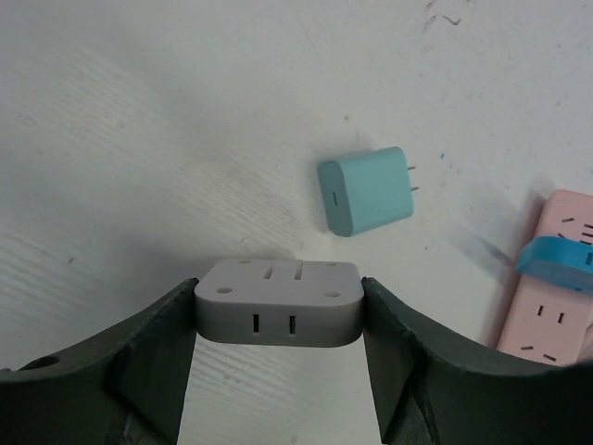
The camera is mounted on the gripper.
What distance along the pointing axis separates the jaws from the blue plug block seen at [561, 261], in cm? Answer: The blue plug block seen at [561, 261] is 4.4 centimetres ahead.
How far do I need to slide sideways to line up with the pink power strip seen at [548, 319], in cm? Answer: It comes to 18.7 centimetres right.
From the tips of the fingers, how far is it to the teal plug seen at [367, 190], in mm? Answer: 70 millimetres, roughly.
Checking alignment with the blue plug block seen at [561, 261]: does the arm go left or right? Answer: Looks like right.
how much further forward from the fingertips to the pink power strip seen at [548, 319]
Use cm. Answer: That'd be 4.0 centimetres.
